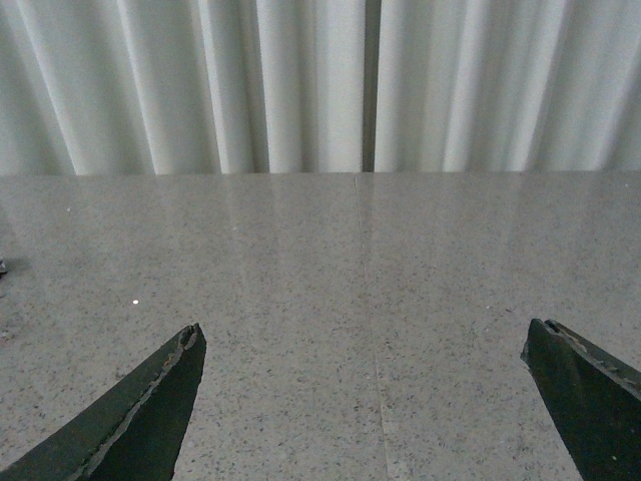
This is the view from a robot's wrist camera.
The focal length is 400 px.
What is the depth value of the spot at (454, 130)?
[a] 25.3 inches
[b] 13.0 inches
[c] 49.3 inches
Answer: [a]
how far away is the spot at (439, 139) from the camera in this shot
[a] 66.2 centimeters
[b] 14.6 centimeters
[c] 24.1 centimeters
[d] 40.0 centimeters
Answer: [a]
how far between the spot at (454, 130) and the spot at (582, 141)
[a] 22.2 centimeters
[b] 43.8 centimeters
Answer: [a]
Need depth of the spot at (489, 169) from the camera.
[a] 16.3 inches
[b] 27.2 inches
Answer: [b]
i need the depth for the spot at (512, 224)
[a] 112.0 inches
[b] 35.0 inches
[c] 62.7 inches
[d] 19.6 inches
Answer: [d]
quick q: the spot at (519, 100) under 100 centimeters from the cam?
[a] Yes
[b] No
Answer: [a]
